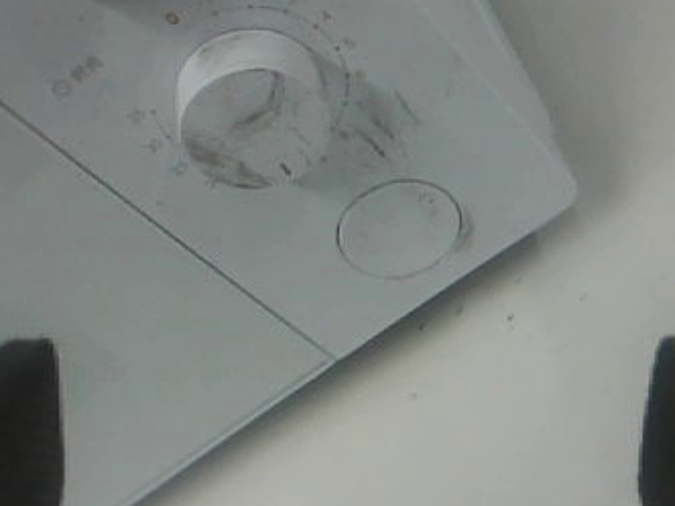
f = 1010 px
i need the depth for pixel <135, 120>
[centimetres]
25.2 centimetres or so.

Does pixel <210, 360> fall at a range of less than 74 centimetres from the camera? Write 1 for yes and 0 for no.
1

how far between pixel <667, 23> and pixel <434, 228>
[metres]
They're about 0.120 metres apart.

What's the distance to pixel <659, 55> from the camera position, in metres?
0.329 metres.

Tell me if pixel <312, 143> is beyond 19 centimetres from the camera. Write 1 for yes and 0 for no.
1

